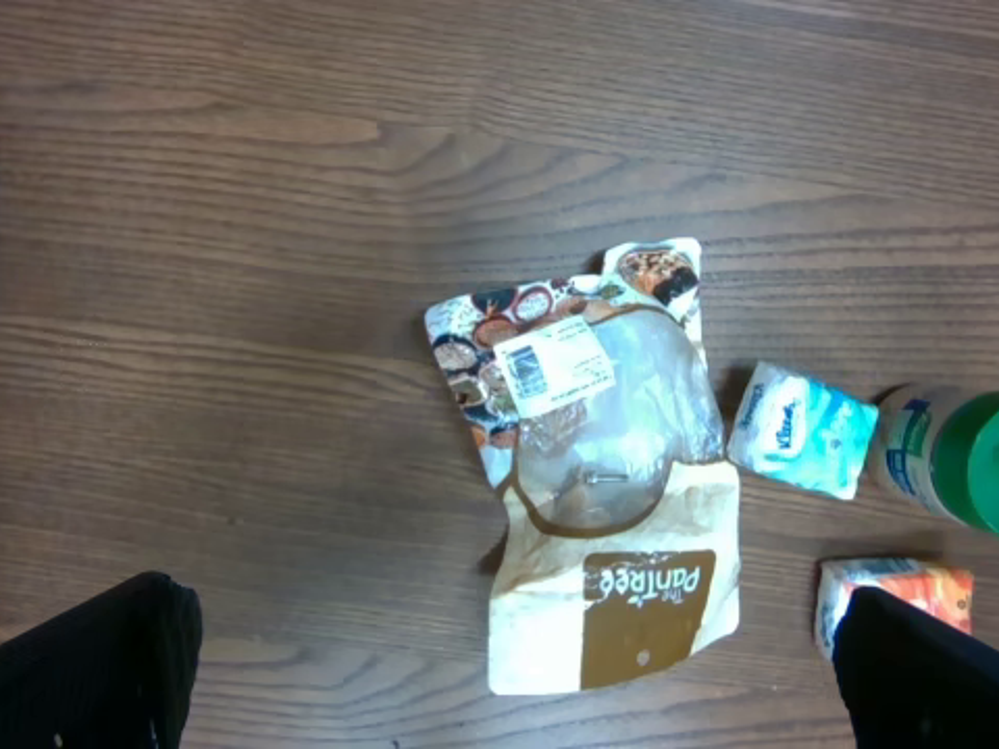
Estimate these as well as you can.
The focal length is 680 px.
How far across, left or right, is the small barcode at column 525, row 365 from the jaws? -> Right 6mm.
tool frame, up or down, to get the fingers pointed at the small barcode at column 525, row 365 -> Down.
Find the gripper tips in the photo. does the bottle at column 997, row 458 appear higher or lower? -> Higher.
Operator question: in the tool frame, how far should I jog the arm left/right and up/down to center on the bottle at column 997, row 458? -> Right 213mm; down 89mm.
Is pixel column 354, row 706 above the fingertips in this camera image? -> No.
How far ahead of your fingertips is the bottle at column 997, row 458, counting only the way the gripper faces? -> Approx. 177mm.
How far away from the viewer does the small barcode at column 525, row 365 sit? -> Approx. 313mm.
